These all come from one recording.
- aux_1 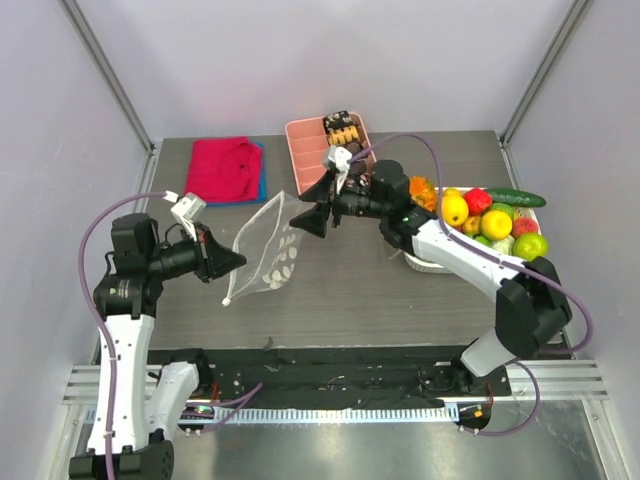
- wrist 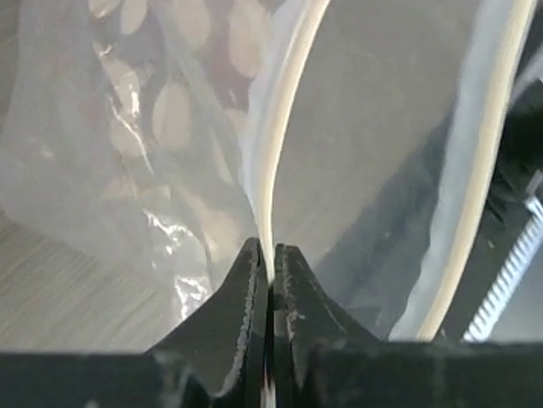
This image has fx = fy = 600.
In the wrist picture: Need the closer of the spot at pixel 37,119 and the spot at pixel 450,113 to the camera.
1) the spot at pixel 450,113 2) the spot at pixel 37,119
2) the spot at pixel 37,119
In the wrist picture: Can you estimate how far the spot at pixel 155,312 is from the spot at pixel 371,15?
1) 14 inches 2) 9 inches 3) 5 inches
1) 14 inches
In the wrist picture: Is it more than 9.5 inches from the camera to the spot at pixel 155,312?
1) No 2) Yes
2) Yes
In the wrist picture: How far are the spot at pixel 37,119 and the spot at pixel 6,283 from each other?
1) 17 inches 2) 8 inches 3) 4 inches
3) 4 inches
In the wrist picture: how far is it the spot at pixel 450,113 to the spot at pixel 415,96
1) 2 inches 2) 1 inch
1) 2 inches
